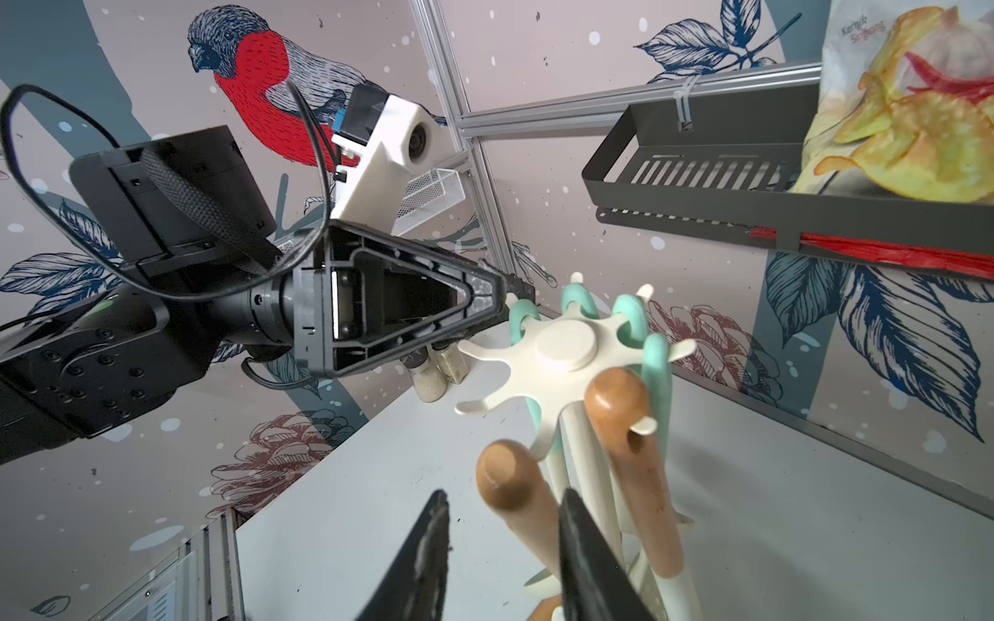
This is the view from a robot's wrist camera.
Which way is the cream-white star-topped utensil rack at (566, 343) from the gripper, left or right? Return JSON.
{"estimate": "right"}
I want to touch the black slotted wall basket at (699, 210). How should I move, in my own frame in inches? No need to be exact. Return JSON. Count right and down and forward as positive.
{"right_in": 7, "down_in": -1, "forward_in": 10}
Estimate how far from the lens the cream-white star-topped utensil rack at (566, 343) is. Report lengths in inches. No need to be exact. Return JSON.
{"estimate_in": 6}
